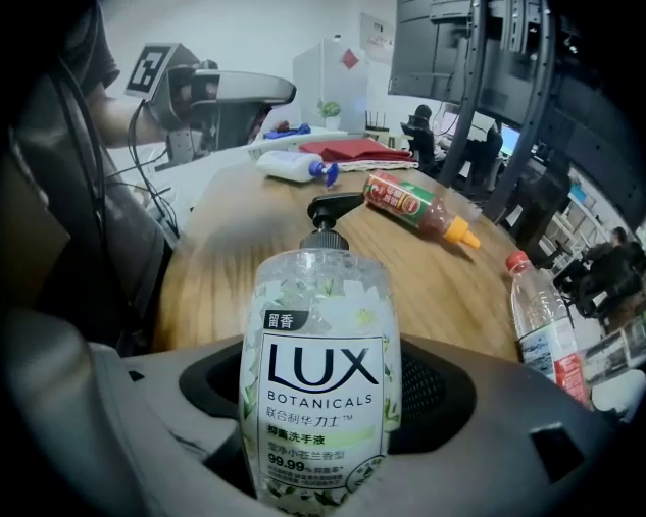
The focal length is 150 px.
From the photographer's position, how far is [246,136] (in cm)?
15.4

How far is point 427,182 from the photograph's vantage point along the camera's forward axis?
346 millimetres

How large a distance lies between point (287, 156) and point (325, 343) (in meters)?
0.366

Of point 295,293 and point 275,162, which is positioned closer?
point 295,293

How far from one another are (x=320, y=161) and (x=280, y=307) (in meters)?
0.338

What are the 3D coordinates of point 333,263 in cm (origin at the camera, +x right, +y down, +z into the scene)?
(0.5, 0.3, 7.5)

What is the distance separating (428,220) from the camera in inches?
6.89

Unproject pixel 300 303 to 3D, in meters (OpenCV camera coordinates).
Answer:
(-0.010, 0.021, 0.068)

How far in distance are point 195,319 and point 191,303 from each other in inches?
0.94

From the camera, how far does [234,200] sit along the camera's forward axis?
0.964 ft

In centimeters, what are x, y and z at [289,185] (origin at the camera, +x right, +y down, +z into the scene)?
(-7.6, -16.6, 32.3)

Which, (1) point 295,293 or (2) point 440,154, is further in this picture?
(2) point 440,154

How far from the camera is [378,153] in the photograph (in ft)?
1.246

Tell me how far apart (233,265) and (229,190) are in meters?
0.271

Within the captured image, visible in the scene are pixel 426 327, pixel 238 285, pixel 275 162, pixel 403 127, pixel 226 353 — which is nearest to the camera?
pixel 226 353

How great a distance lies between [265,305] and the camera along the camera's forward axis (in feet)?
0.235

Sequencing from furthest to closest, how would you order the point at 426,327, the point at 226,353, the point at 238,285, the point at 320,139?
the point at 320,139
the point at 238,285
the point at 426,327
the point at 226,353

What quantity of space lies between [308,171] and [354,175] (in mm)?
122

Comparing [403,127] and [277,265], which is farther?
[403,127]

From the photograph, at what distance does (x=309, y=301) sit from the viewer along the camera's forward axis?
0.068 m

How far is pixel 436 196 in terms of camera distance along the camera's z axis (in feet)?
0.561

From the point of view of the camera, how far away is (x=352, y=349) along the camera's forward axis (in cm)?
6.1

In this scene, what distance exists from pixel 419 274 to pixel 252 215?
267 mm
